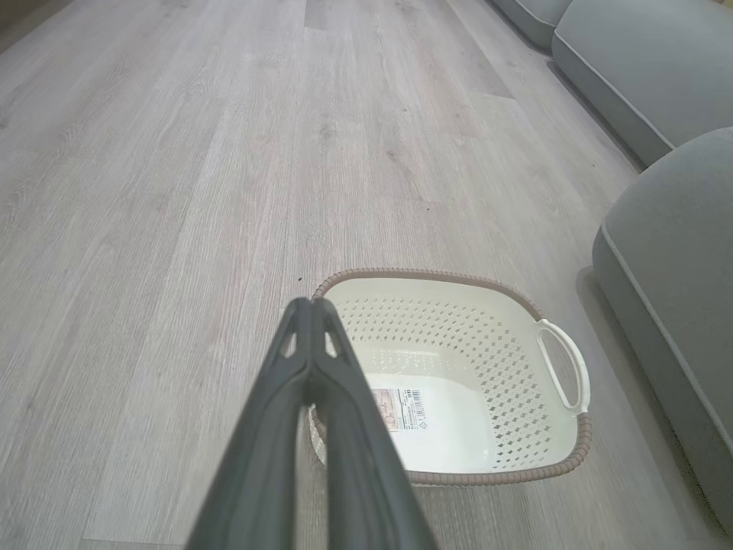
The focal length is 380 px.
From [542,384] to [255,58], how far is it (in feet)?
3.866

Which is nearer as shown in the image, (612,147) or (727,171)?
(727,171)

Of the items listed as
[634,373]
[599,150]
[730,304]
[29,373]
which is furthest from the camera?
[599,150]

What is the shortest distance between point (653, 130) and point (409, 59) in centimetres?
79.9

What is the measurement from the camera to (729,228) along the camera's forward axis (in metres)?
0.521

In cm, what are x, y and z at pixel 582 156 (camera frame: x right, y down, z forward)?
(63.9, -35.3, 116.1)

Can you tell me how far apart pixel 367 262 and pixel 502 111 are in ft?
2.858

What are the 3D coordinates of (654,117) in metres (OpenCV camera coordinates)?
(0.822, -0.452, 1.117)

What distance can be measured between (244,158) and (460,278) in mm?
560

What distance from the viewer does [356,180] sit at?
33.12 inches

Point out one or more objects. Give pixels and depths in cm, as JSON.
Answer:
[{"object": "seat", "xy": [714, 260], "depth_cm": 53.4}]

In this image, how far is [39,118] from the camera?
72.7cm

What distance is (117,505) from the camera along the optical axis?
0.386m

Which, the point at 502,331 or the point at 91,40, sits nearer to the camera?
the point at 502,331

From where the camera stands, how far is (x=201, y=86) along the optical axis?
94.4 centimetres

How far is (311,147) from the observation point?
0.883 meters

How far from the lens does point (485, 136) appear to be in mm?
1113

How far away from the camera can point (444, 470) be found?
0.492 meters
